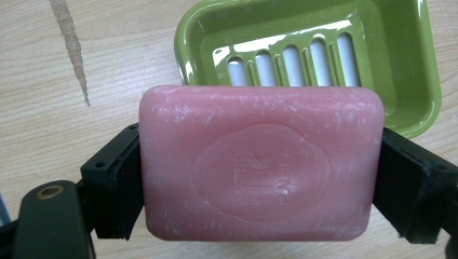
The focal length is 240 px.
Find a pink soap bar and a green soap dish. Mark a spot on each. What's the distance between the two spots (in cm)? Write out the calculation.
Pink soap bar: at (260, 167), depth ≈ 7.3 cm
Green soap dish: at (415, 69), depth ≈ 12.7 cm
Gap in the image plane ≈ 10.2 cm
Depth gap = 12.7 - 7.3 = 5.4 cm
Distance = √(gap in the image plane² + depth gap²) = √(10.2² + 5.4²) = 11.5 cm
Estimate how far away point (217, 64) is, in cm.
14.2
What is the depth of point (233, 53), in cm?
14.2
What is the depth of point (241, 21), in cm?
12.8
